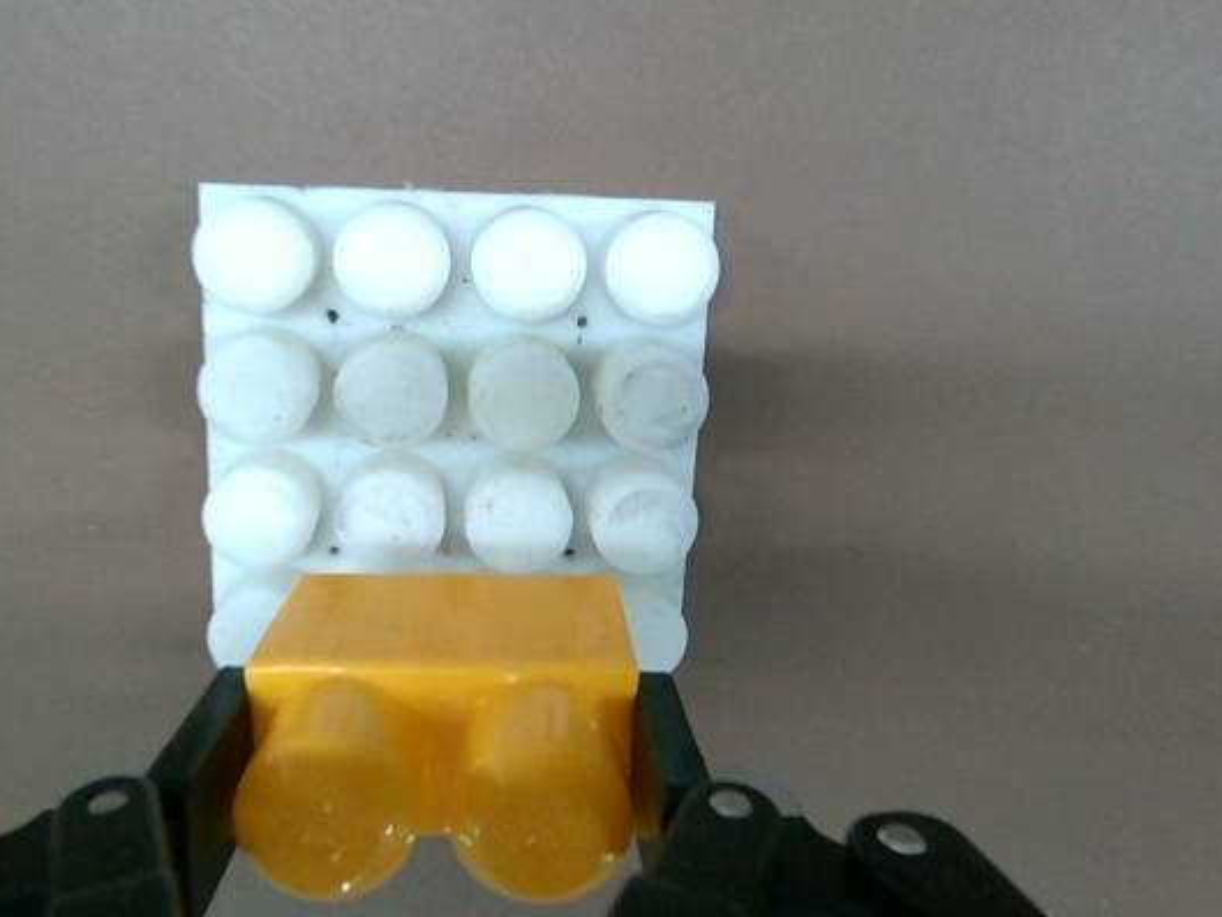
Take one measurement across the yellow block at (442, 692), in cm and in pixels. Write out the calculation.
True span ≈ 4.6 cm
Edges: (442, 576), (442, 835)
Span in the image = 835 − 576 = 259 px
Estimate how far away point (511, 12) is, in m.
0.218
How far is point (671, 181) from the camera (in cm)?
22.9
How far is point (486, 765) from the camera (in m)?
0.129
